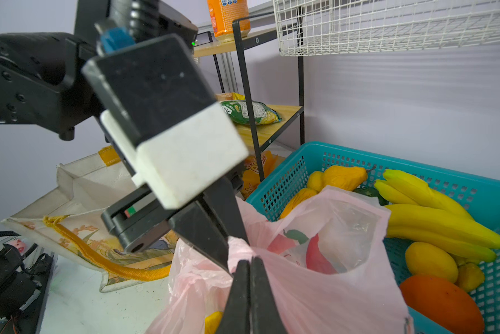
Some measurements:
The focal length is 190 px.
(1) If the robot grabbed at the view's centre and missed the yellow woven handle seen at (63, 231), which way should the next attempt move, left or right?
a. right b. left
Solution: b. left
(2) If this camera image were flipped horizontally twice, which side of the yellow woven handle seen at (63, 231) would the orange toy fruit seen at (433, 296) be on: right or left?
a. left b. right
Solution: b. right
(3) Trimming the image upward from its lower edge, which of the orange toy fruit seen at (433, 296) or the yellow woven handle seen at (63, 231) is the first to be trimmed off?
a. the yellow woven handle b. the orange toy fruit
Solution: b. the orange toy fruit
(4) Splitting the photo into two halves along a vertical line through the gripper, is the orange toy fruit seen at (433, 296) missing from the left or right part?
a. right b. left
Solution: b. left
